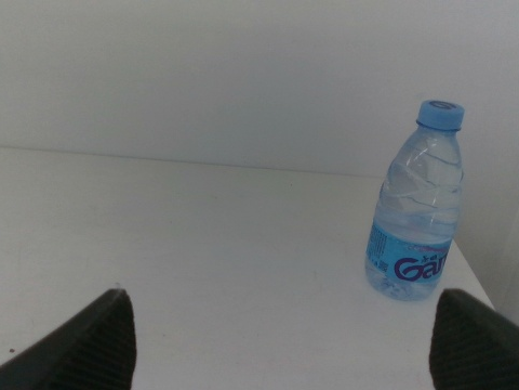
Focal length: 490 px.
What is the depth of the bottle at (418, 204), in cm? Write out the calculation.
Actual span ≈ 16.2 cm
Endpoints: (398, 298), (441, 102)
Span in the image = √((441 − 398)² + (298 − 102)²) = 201 px
Distance from the camera = focal length × actual span / span in the image = 490 × 16.2 / 201 = 39.5 cm
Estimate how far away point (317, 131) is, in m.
0.611
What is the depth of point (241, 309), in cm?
39.1
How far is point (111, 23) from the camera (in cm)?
55.8
